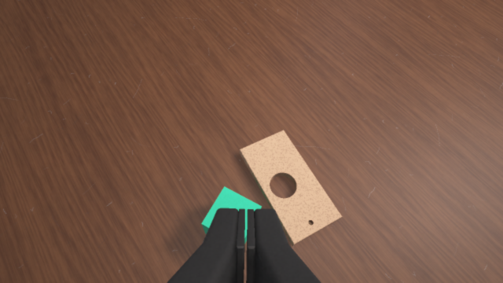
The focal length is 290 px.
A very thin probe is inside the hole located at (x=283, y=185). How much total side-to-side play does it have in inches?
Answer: Approximately 1 inch
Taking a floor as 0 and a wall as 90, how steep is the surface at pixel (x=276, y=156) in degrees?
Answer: Approximately 0 degrees
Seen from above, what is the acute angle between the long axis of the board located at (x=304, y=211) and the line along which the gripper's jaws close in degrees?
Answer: Approximately 61 degrees
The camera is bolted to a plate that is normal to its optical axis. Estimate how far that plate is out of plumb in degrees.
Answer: Approximately 60 degrees
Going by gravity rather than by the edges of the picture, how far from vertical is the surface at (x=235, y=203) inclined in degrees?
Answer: Approximately 90 degrees
